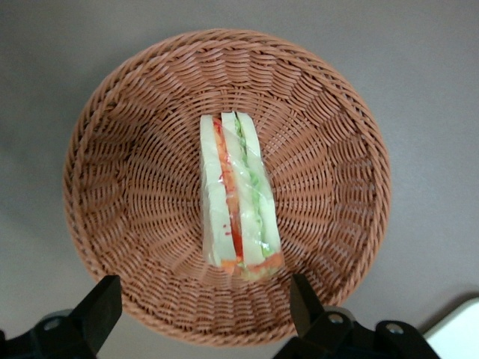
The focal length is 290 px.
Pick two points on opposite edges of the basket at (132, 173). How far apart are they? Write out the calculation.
Physical size ≈ 28.9 cm
Opposite edges: (115, 69), (339, 304)
Apparent size = √((339 − 115)² + (304 − 69)²) = 325 px
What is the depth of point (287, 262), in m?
0.311
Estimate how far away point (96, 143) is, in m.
0.257
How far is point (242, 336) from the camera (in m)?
0.288
